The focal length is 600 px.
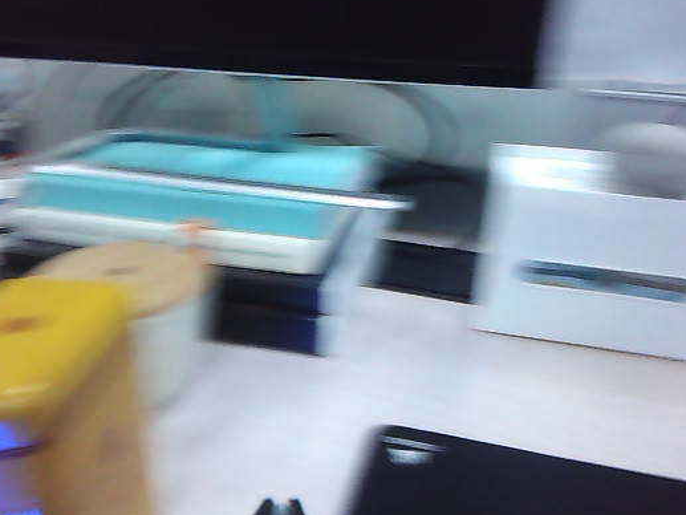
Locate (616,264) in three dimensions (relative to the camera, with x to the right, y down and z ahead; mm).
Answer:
(197, 5, 439)

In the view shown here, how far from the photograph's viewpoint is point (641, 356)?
45.1 cm

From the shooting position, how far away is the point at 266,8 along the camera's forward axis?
1.552 ft

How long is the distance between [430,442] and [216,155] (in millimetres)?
334

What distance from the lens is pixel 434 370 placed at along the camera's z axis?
0.423m

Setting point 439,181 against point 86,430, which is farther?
point 439,181

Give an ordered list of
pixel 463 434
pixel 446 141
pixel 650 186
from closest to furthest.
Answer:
1. pixel 463 434
2. pixel 650 186
3. pixel 446 141

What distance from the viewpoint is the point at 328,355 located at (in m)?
0.436

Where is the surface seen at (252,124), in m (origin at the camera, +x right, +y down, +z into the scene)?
(-0.101, -0.149, 0.680)

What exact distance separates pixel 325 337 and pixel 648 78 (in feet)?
1.221

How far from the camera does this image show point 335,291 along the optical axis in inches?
17.58

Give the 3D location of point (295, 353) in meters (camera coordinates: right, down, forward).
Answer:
(-0.035, 0.070, 0.436)

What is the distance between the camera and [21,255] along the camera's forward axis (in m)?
0.494

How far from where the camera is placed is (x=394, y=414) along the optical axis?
37.8 centimetres

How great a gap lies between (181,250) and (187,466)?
141 mm

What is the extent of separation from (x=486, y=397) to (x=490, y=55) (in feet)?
0.811

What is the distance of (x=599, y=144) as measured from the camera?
0.585m

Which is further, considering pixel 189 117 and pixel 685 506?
pixel 189 117

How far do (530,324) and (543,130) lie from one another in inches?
8.80

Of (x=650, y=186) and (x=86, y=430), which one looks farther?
(x=650, y=186)

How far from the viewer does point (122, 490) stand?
0.814 ft

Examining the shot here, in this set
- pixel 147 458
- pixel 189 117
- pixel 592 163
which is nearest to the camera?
pixel 147 458

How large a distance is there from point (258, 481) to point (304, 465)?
0.090 ft
